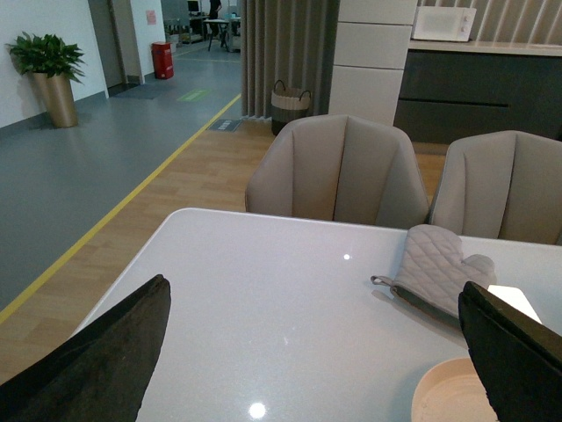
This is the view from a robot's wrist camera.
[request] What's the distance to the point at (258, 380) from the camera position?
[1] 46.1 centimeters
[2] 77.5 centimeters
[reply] 1
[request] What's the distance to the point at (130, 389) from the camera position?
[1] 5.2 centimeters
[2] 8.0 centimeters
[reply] 2
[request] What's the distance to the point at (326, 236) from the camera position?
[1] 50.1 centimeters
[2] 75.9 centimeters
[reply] 2
